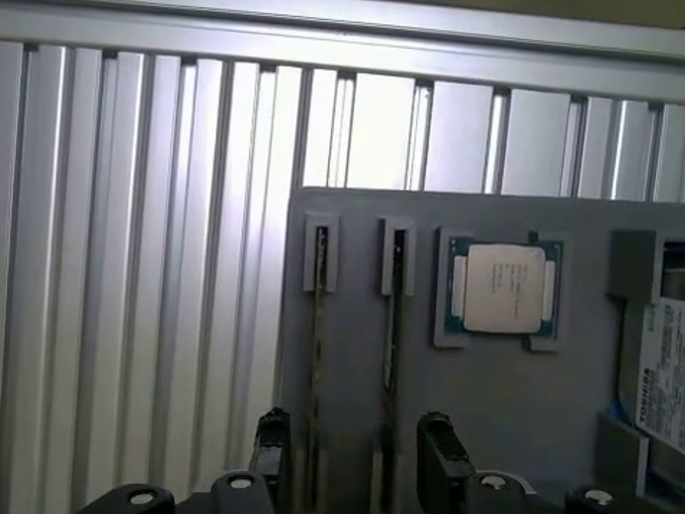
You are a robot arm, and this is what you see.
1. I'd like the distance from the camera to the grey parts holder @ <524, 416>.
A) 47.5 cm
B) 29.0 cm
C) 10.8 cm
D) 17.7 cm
B
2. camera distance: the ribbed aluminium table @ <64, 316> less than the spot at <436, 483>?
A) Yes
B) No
B
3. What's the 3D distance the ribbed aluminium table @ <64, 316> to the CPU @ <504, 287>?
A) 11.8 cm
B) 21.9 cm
B
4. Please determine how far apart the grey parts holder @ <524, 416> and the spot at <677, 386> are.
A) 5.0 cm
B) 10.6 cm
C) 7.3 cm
C
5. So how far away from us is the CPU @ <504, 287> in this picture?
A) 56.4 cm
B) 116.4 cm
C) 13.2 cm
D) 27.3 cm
D
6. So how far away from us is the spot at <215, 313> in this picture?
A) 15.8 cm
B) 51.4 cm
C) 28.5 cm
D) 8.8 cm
C
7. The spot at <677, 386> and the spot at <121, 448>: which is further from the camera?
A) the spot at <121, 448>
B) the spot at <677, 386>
A
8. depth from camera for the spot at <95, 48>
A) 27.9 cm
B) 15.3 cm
A
